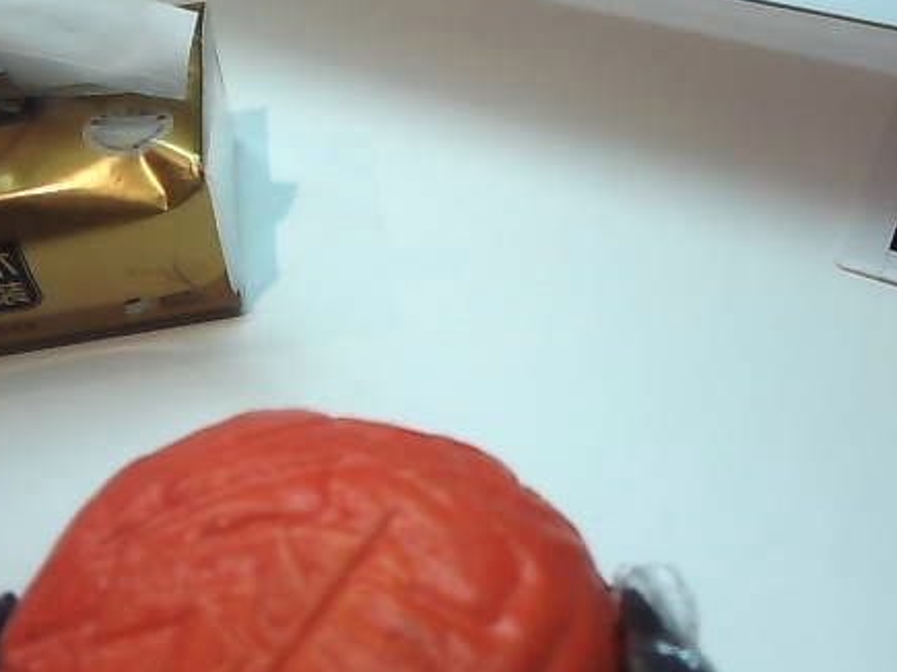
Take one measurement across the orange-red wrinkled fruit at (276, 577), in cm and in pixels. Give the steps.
Real span ~ 5.5 cm
Edges: (38, 577), (599, 577)
Span in the image = 599 - 38 = 561 px
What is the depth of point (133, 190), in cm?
25.7
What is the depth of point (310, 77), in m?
0.391
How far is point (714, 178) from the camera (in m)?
0.326
